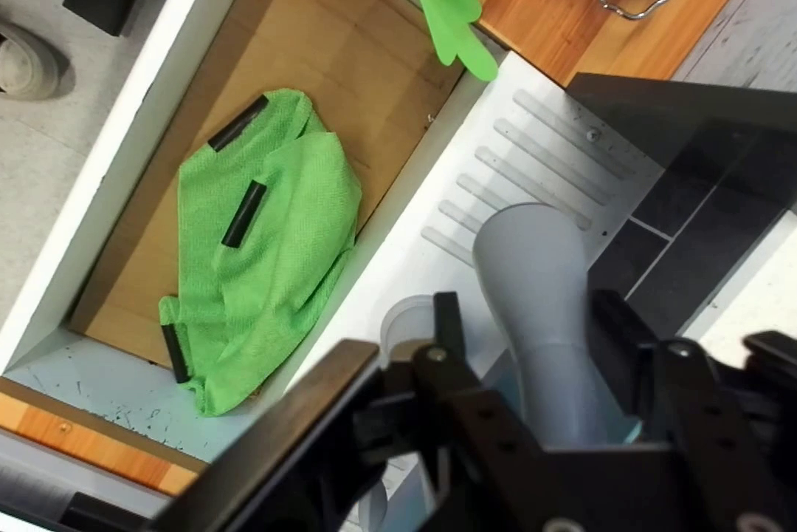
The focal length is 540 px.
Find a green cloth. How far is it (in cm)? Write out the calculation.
Location: (271, 244)
Opposite edges: (237, 404), (284, 89)
Apparent size = sqrt((284 - 237)^2 + (404 - 89)^2) = 318 px
Actual size ≈ 22.8 cm
Distance from the camera = focal length * actual size / apparent size = 540 * 22.8 / 318 = 38.7 cm
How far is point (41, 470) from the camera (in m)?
0.323
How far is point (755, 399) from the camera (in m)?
0.115
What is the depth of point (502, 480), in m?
0.076
